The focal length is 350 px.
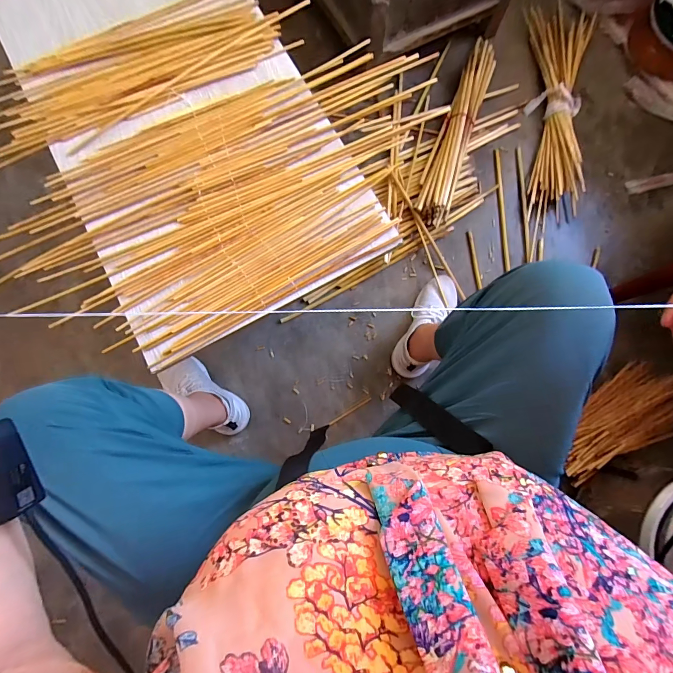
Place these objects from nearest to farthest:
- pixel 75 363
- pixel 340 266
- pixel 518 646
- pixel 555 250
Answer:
pixel 518 646 → pixel 340 266 → pixel 75 363 → pixel 555 250

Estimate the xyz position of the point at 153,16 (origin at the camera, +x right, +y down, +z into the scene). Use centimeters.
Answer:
(-35.1, -61.3, 67.0)

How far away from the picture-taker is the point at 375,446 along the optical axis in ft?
1.347

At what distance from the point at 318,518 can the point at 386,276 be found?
0.748m

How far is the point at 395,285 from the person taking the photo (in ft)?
2.954

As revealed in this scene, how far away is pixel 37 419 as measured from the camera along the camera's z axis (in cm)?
35.2

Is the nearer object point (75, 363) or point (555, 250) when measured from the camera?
point (75, 363)

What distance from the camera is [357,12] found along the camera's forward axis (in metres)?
0.844

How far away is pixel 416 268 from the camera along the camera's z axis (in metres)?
0.909

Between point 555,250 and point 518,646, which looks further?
point 555,250

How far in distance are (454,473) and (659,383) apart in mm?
816

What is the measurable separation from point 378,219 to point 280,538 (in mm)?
498

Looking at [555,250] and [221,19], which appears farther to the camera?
[555,250]

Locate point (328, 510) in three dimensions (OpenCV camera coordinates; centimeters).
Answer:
(-0.5, 11.3, 22.8)

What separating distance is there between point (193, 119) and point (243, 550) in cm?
68.4

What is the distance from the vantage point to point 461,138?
36.37 inches

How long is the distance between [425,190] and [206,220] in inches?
22.21

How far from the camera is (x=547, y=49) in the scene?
1.023 meters

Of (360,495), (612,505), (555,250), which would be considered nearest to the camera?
(360,495)

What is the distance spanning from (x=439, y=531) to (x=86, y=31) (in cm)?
98.9

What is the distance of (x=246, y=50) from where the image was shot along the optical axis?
0.644 meters

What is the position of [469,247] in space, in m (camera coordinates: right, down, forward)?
(0.352, -0.234, 0.927)

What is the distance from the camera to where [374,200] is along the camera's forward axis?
0.591 meters
